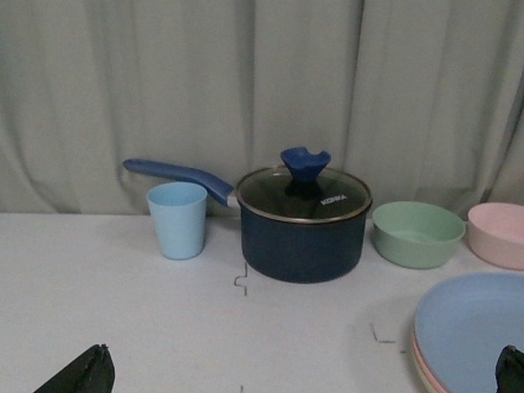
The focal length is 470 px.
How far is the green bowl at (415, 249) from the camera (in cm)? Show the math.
Physical size ≈ 11.0 cm
Edge pixels: (374, 234), (463, 234)
Size in pixels = 463 - 374 = 89 px
Depth = focal length × physical size / size in pixels = 470 × 11.0 / 89 = 58.1 cm
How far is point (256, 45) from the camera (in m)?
0.560
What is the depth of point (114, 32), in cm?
57.1
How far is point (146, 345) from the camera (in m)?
0.485
